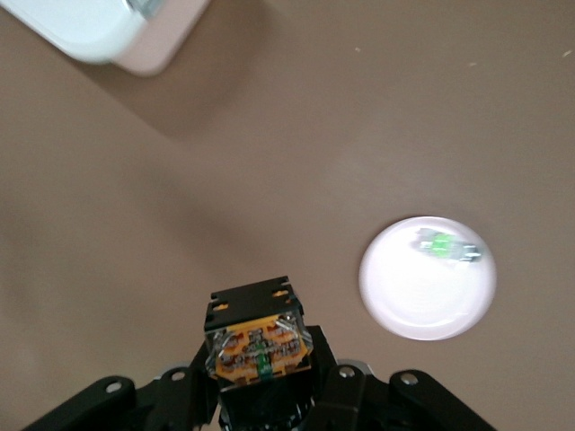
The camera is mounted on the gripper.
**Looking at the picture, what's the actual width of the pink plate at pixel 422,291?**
20.6 centimeters or so.

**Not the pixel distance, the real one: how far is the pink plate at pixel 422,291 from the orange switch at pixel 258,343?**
It comes to 46.0 centimeters.

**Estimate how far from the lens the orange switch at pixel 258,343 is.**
12.1 centimeters, roughly.

